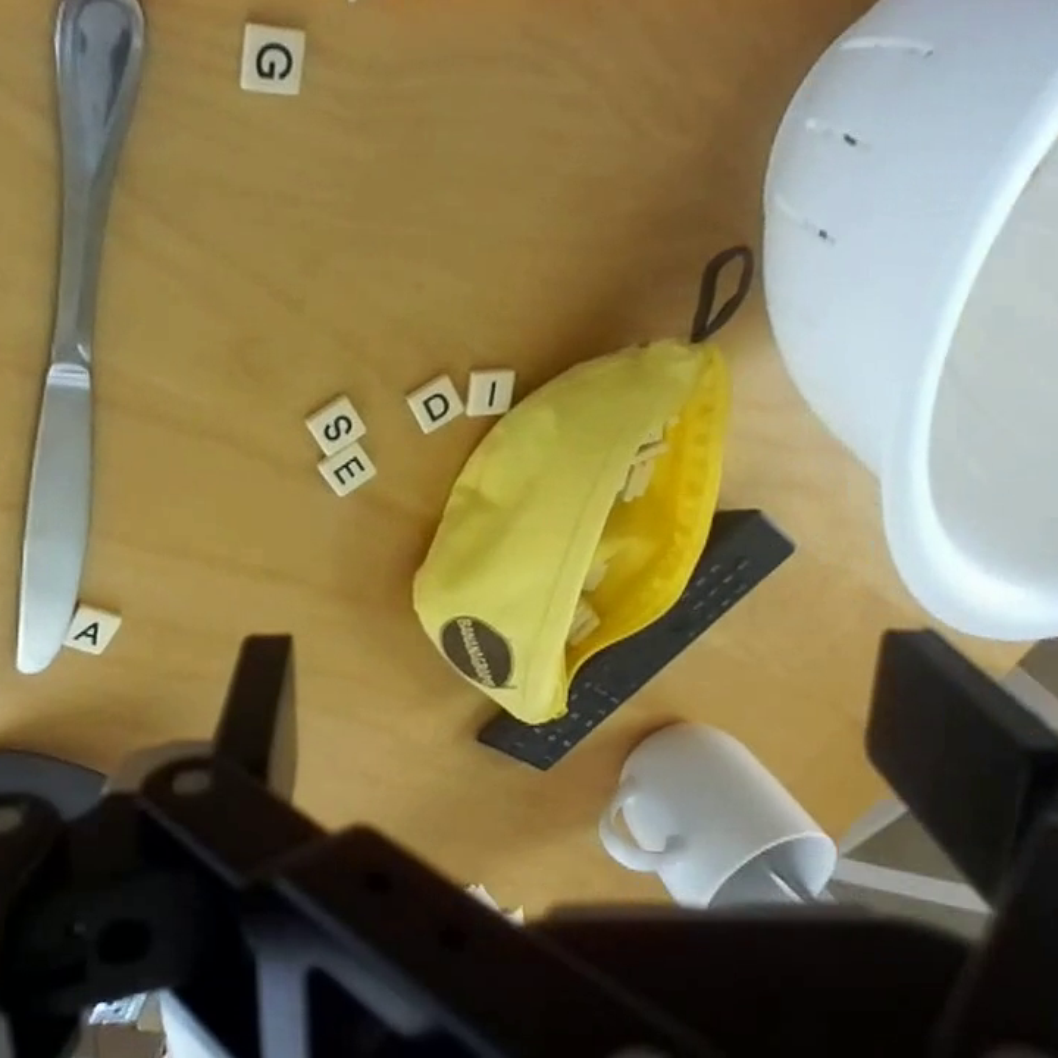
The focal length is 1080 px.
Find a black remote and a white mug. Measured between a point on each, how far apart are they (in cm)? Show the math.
Black remote: at (741, 550), depth ~ 51.9 cm
White mug: at (719, 810), depth ~ 55.6 cm
Offset across the image ~ 13.5 cm
Depth offset = 55.6 - 51.9 = 3.7 cm
Total distance = sqrt(offset across the image**2 + depth offset**2) = sqrt(13.5**2 + 3.7**2) = 14.0 cm
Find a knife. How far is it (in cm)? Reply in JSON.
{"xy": [72, 353], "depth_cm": 35.9}
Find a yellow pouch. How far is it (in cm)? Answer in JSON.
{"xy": [542, 501], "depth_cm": 42.8}
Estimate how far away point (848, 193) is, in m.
0.329
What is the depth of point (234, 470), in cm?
41.3
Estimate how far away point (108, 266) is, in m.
0.353
